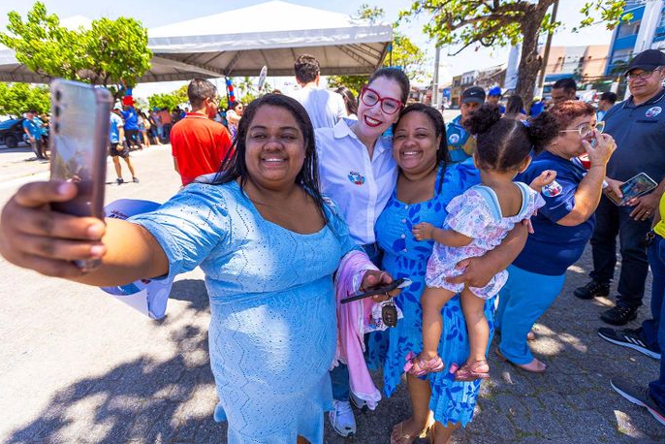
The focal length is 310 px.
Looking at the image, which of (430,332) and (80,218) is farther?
(430,332)

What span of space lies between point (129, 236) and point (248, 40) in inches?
317

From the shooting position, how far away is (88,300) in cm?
365

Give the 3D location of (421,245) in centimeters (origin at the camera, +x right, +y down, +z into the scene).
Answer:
(50, 13, 177)

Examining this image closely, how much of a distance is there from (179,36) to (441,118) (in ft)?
28.5

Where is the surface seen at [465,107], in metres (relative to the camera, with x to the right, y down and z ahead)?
(2.10, -1.81, 4.96)

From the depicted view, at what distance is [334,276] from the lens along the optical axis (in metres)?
1.79

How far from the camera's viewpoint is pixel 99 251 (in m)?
0.62

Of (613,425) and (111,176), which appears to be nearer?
(613,425)

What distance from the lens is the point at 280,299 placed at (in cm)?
129

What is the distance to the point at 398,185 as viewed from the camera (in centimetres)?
190

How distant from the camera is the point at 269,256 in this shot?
1.20 metres

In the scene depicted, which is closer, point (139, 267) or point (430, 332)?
point (139, 267)

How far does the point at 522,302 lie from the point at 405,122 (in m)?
1.77

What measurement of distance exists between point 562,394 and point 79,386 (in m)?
3.79

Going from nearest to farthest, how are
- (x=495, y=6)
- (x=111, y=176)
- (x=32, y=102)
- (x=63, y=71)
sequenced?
(x=495, y=6) → (x=111, y=176) → (x=63, y=71) → (x=32, y=102)

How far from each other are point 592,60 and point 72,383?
2240 inches

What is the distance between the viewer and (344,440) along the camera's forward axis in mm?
2137

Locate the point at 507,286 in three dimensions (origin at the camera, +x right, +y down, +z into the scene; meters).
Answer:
(1.43, 0.53, 2.58)

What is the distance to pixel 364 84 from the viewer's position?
2.02 meters

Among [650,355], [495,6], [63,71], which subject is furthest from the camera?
[63,71]

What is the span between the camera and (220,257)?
3.80 ft

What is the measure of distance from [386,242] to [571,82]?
4.89m
